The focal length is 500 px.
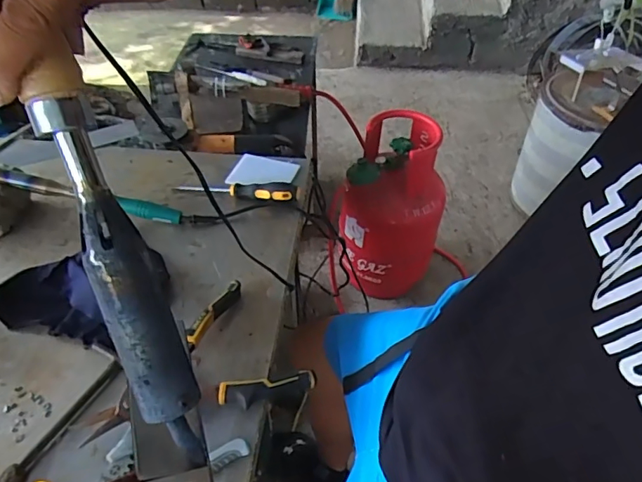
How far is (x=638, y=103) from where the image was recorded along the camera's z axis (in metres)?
0.27

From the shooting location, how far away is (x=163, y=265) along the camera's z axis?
67.1 centimetres

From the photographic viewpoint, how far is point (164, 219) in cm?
74.2

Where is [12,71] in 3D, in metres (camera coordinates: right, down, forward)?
(-0.135, -0.075, 0.222)

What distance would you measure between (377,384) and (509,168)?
1.74 metres

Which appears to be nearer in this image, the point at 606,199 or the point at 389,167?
the point at 606,199

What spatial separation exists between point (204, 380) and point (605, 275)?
426 millimetres

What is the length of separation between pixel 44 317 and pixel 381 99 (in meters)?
2.17

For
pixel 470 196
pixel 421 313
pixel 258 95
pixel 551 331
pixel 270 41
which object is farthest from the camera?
pixel 470 196

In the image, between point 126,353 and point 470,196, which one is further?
point 470,196

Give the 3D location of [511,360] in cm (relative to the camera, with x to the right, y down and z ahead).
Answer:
(13.9, 8.7, 35.8)

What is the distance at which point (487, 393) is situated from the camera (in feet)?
1.26

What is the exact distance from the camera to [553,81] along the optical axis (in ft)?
5.46

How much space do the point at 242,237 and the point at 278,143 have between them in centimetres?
42.6

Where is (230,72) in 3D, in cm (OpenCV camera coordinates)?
(-25.4, -47.9, 140.8)

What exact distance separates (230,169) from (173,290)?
10.03 inches

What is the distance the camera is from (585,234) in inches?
11.93

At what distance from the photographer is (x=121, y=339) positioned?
0.860ft

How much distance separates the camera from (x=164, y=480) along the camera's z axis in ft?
0.97

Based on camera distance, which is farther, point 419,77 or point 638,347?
point 419,77

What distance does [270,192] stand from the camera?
77.2 centimetres

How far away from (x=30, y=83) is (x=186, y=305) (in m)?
0.45

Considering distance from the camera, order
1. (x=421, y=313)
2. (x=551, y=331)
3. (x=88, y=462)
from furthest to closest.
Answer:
1. (x=421, y=313)
2. (x=88, y=462)
3. (x=551, y=331)
